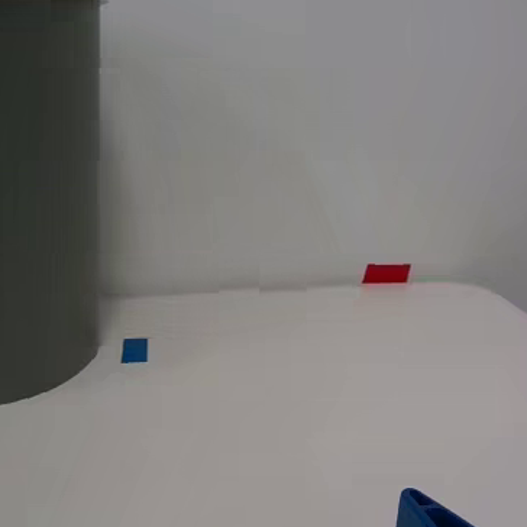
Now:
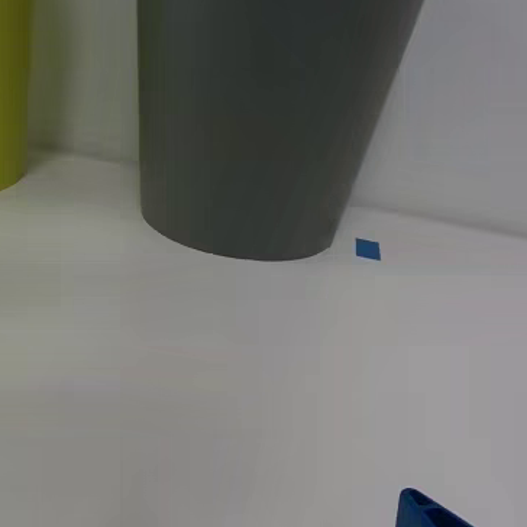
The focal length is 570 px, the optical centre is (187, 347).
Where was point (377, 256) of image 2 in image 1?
[145, 355]
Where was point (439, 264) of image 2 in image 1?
[208, 347]
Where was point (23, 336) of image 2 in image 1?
out of view
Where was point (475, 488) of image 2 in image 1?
out of view
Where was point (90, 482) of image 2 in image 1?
out of view
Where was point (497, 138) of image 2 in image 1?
[239, 205]
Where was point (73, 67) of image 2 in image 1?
out of view
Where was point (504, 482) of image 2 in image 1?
out of view
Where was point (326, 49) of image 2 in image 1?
out of view
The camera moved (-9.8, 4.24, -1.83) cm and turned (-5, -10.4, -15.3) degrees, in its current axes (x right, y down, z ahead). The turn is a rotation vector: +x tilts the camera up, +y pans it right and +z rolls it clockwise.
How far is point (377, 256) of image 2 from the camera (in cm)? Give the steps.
In image 1: (145, 355)
Lens distortion: small
With the camera's turn undone = (145, 355) rotated by (5, 10.4, 15.3) degrees = (254, 308)
Parallax in x = 254 - 377 = -123 px
Pixels from centre = 254 - 187 = 67 px
Depth = (focal length * move right - pixels from centre * move ahead) / parallax = (570 * (-9.8) - 67 * (-1.83)) / (-123) = (-5586 - (-122.61)) / (-123) = -5463.39 / (-123) = 44.4 cm
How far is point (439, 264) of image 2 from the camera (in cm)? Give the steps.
In image 1: (208, 347)
Lens distortion: small
With the camera's turn undone = (208, 347) rotated by (5, 10.4, 15.3) degrees = (318, 317)
Parallax in x = 318 - 439 = -121 px
Pixels from centre = 318 - 187 = 131 px
Depth = (focal length * move right - pixels from centre * move ahead) / parallax = (570 * (-9.8) - 131 * (-1.83)) / (-121) = (-5586 - (-239.73)) / (-121) = -5346.27 / (-121) = 44.2 cm
